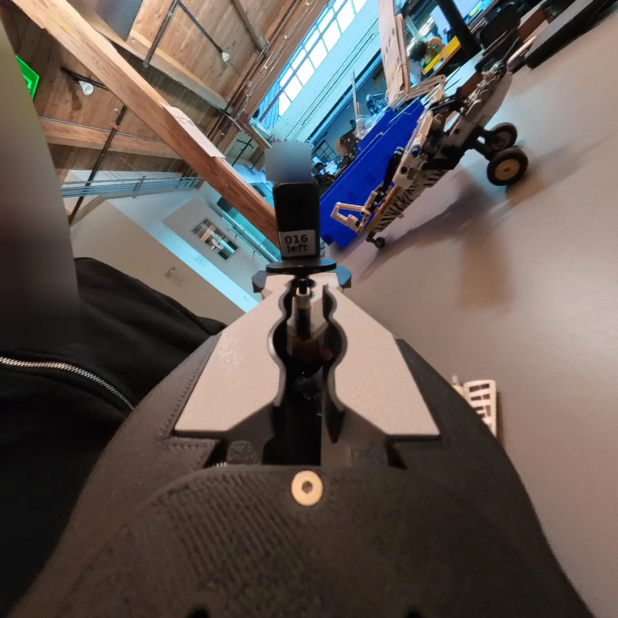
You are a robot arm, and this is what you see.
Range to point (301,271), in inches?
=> 9.8 in
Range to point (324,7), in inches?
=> 181.2 in
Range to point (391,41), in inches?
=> 41.2 in
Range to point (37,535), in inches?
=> 6.2 in
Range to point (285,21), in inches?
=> 185.3 in
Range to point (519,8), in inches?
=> 85.9 in
